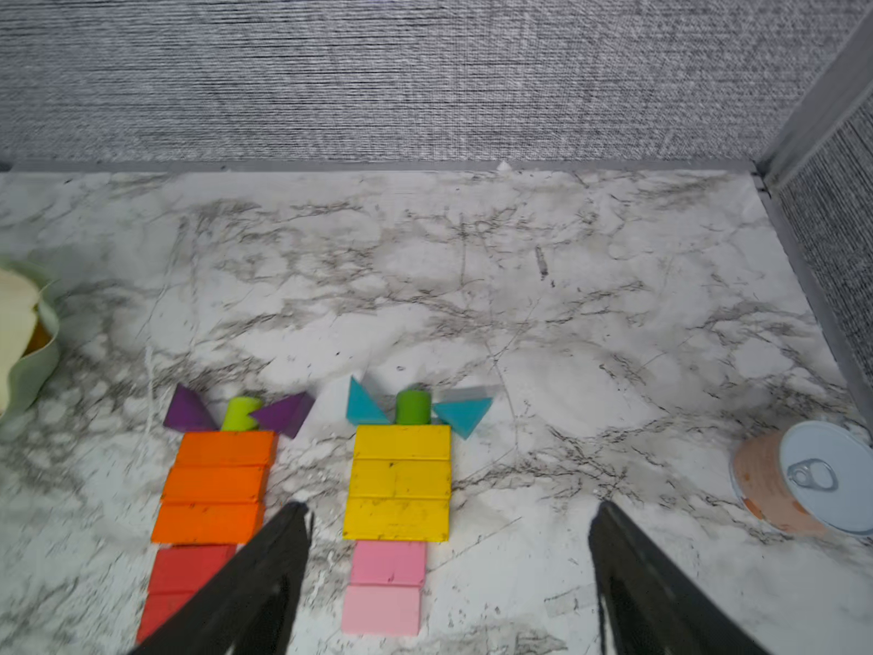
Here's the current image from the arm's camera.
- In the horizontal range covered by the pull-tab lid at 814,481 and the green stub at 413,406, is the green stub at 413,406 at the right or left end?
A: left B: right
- A: left
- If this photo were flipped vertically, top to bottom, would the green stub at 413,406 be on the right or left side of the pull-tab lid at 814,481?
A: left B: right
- A: left
